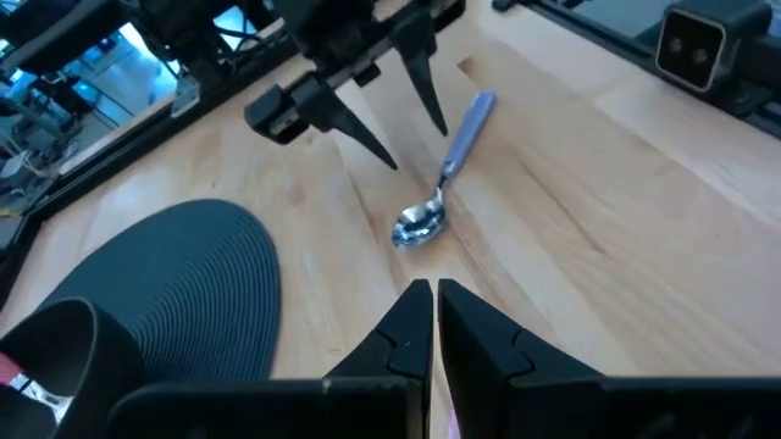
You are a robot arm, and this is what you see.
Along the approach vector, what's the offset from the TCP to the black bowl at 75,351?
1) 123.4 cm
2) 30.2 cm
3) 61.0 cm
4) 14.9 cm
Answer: 4
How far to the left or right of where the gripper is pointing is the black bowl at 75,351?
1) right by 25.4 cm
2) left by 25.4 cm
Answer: 2
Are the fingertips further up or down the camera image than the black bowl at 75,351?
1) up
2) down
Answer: 1
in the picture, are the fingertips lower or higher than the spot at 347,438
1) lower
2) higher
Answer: 2
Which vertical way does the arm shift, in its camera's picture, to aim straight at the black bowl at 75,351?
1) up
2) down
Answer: 2
